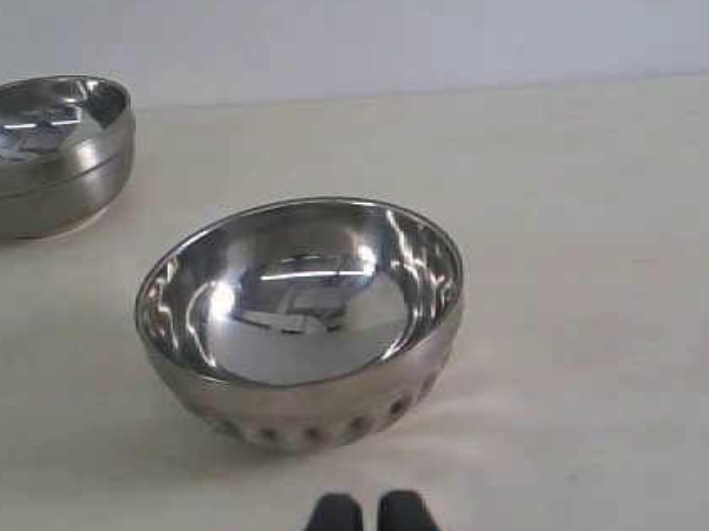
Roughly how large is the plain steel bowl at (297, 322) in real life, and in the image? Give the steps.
Physical size ≈ 12.5 cm
Edges: (147, 355), (461, 292)
Size in the image = √((461 − 147)² + (355 − 292)²) = 320 px
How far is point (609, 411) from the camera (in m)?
0.36
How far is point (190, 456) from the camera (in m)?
0.36
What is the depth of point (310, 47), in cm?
63.6
